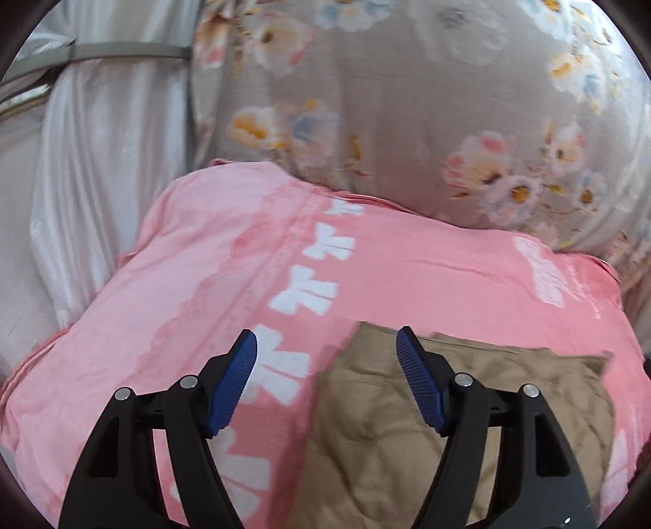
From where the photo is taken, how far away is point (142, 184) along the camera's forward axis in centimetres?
42.9

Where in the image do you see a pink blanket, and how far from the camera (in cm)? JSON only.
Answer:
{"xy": [228, 261], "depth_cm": 45.9}

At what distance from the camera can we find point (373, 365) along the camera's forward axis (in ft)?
0.935

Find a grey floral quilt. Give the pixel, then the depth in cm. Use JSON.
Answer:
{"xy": [407, 102], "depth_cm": 44.3}

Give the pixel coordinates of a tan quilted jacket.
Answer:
(379, 431)

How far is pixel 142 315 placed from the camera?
0.323 metres

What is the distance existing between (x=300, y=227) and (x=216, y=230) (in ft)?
0.598

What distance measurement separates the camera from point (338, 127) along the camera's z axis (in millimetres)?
539

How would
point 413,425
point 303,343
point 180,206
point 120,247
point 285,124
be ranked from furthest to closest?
point 285,124 > point 180,206 > point 120,247 > point 303,343 > point 413,425

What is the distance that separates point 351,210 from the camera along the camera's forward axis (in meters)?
0.621

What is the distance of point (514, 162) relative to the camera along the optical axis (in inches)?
17.99

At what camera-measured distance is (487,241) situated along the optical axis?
0.586 meters

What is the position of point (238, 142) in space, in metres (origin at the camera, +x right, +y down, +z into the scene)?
(-0.237, -0.330, 0.596)

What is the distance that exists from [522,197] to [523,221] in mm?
111

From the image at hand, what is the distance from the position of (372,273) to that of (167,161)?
1.792 ft

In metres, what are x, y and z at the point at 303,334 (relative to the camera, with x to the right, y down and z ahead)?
(-0.031, 0.100, 0.348)

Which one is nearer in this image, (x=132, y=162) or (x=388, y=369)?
(x=388, y=369)

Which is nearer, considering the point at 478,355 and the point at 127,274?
the point at 478,355

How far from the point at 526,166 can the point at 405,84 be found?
0.376 metres

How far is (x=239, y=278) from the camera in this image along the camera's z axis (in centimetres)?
43.0
